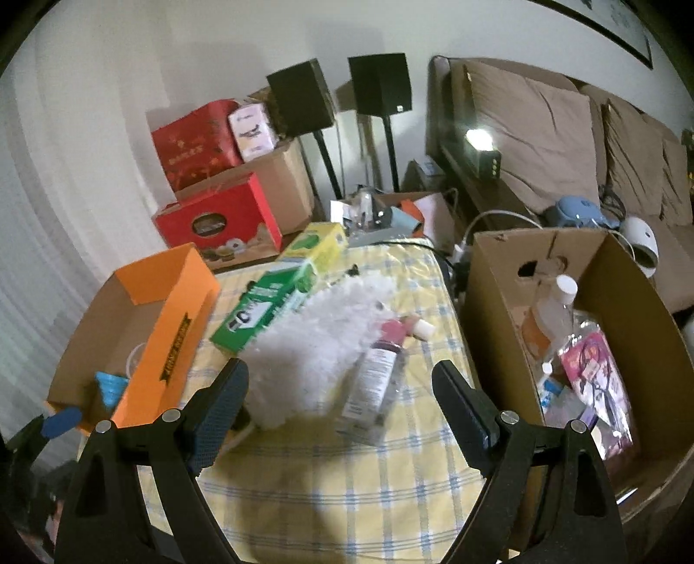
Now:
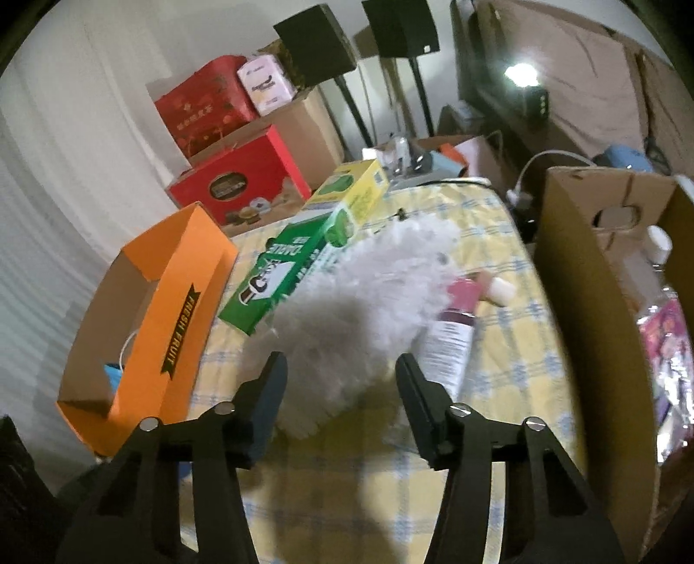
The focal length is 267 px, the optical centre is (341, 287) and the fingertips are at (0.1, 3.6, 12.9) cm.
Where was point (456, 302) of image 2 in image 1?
[386, 336]
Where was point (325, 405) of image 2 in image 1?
[291, 405]
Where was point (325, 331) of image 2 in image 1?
[293, 353]
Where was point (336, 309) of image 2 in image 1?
[301, 339]
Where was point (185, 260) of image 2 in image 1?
[183, 292]
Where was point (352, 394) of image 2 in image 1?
[309, 398]
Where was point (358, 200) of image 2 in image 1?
[322, 256]
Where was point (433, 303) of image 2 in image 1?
[369, 336]
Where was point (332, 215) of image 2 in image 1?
[300, 268]
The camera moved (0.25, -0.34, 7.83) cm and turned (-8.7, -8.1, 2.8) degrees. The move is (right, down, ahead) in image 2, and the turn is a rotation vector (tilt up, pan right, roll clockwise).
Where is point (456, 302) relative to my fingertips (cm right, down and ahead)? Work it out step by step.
Same point in image 1: (386, 336)
Lens distortion: too large to triangulate
Depth by eye ≈ 16.7 cm
Right of the camera ≈ 7.7 cm
Down from the camera ≈ 1.0 cm
From the fingertips = (right, down, depth) - fingertips = (7.7, 1.0, 16.7) - (0.1, 3.6, 12.9) = (7.6, -2.6, 3.8) cm
Between the fingers? no
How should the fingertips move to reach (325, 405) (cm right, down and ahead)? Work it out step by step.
Same point in image 1: (291, 405)
Lens distortion: too large to triangulate
Depth by eye ≈ 15.7 cm
Right of the camera ≈ -1.0 cm
Down from the camera ≈ 7.5 cm
From the fingertips = (right, down, depth) - fingertips = (-1.0, 7.5, 15.7) - (0.1, 3.6, 12.9) = (-1.1, 3.9, 2.8) cm
Between the fingers? no
